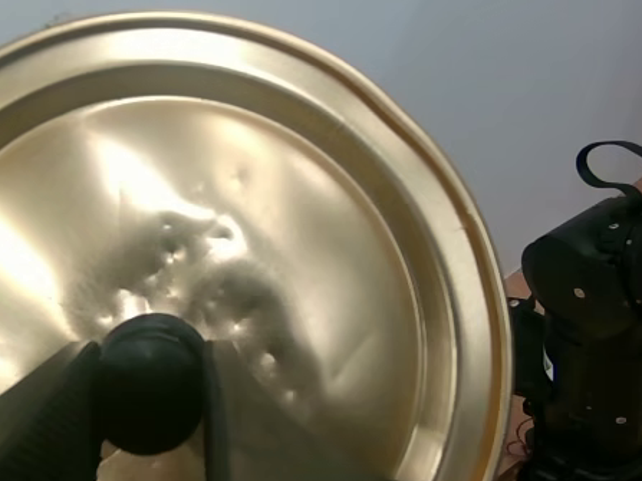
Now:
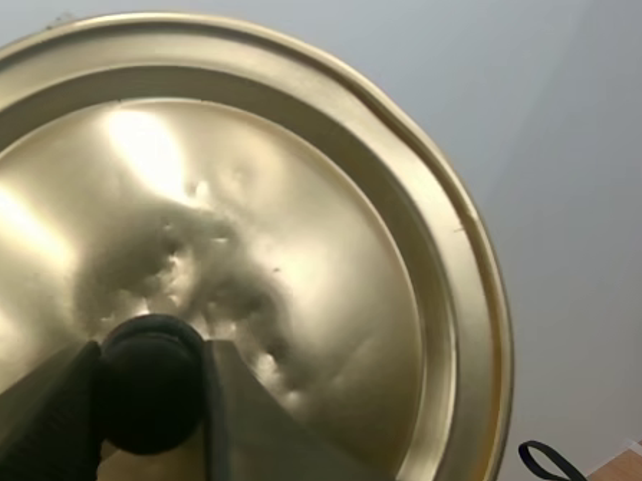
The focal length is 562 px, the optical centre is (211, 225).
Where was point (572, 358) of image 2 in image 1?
[527, 144]
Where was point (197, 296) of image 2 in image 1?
moved
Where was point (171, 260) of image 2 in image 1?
moved
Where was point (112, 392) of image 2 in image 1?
moved
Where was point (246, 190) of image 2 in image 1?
moved
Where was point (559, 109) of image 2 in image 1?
out of view
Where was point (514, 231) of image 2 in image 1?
out of view
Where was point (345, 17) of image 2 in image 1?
out of view
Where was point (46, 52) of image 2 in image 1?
moved
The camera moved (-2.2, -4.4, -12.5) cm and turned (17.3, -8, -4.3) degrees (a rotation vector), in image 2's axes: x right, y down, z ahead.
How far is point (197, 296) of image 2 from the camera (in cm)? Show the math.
In image 1: it moved, so can't triangulate
Depth by eye ≈ 14.4 cm
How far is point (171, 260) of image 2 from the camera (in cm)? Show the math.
In image 1: it moved, so can't triangulate
Depth by eye ≈ 14.5 cm
